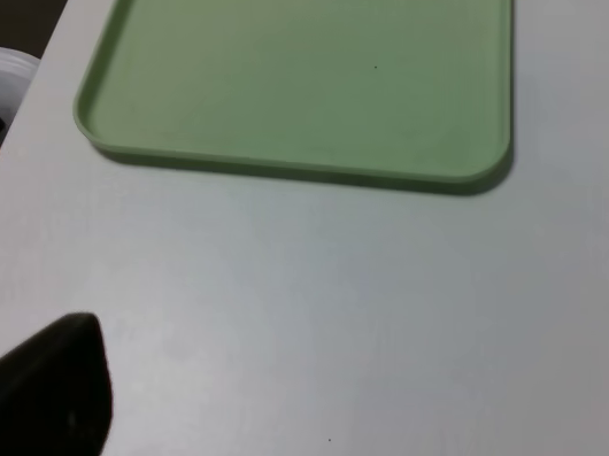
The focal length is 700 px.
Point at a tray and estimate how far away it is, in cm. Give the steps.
Pixel: (314, 32)
Edge pixels: (99, 47), (513, 49)
Apparent size = √((513 − 99)² + (49 − 47)²) = 414 px
Actual size ≈ 26.9 cm
Distance = focal length × actual size ÷ apparent size = 700 × 26.9 ÷ 414 = 45.5 cm
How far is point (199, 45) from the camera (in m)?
0.463
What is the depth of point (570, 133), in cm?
43.0
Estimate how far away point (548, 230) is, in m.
0.395
